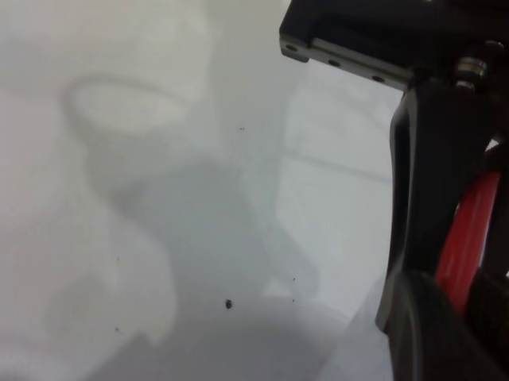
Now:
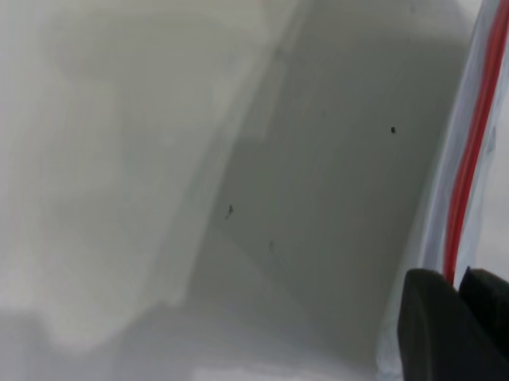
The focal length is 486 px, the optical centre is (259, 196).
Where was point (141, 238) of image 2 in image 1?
out of view
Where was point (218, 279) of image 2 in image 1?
out of view
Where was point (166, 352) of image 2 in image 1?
out of view
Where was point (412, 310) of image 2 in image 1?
on the gripper
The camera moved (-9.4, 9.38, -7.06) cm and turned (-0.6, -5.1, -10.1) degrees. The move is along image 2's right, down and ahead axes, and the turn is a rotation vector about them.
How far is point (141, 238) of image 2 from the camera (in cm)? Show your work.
Same point in image 1: out of view, so can't triangulate
Estimated depth ≈ 22.1 cm
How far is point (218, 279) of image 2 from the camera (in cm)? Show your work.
Same point in image 1: out of view, so can't triangulate
Estimated depth ≈ 23.6 cm
